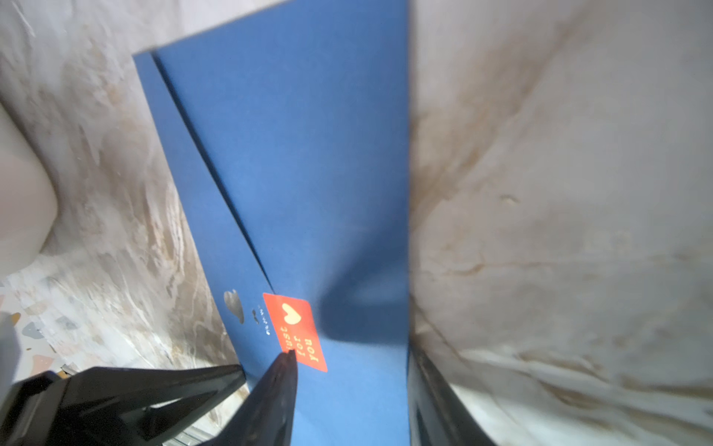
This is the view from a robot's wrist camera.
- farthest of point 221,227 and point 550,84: point 221,227
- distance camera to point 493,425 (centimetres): 8.9
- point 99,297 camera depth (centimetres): 23.7
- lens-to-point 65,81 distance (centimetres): 12.5
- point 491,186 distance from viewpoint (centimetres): 6.2
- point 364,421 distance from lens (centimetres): 11.9
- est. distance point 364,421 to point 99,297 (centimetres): 27.4
